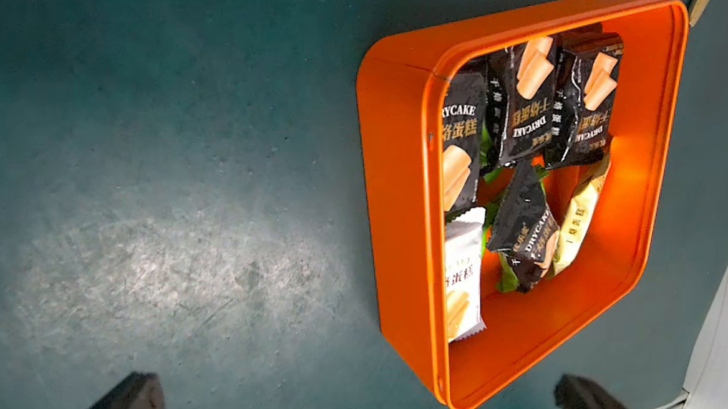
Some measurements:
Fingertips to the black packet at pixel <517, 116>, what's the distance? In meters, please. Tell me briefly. The black packet at pixel <517, 116> is located 0.162m from the end effector's fingertips.
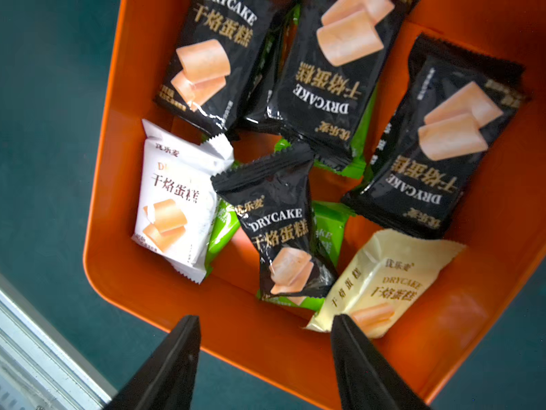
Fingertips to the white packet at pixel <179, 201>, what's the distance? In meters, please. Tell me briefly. The white packet at pixel <179, 201> is located 0.080m from the end effector's fingertips.
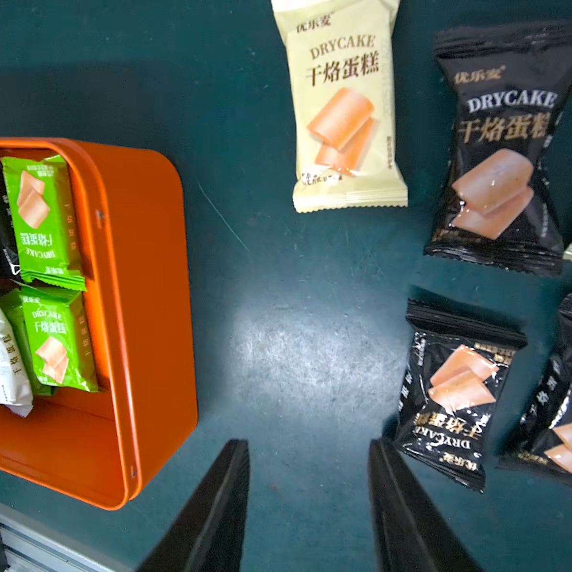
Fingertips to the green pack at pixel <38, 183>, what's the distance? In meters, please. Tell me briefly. The green pack at pixel <38, 183> is located 0.209m from the end effector's fingertips.
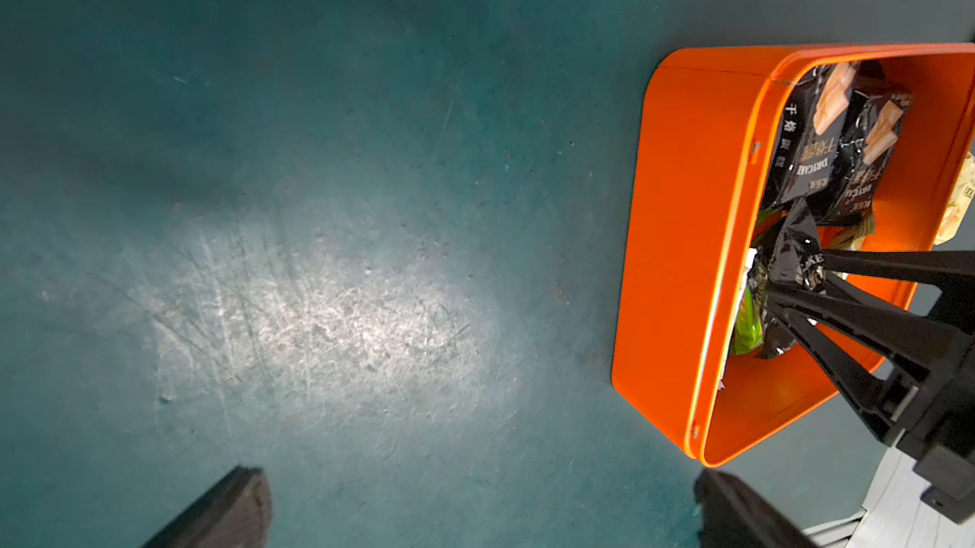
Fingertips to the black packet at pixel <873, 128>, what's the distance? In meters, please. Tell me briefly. The black packet at pixel <873, 128> is located 0.271m from the end effector's fingertips.
